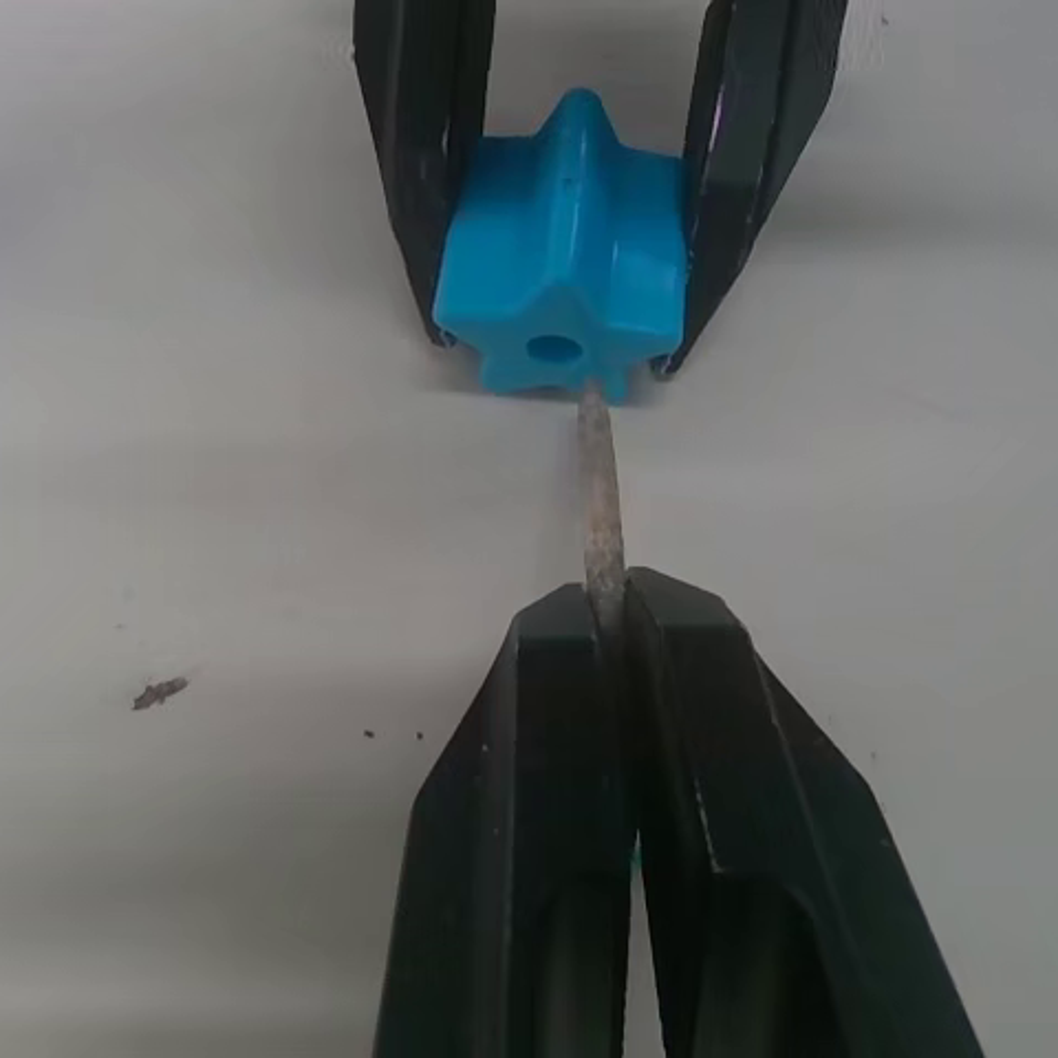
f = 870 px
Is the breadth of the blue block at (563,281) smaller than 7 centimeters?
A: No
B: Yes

B

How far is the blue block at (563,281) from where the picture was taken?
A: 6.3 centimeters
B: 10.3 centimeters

B

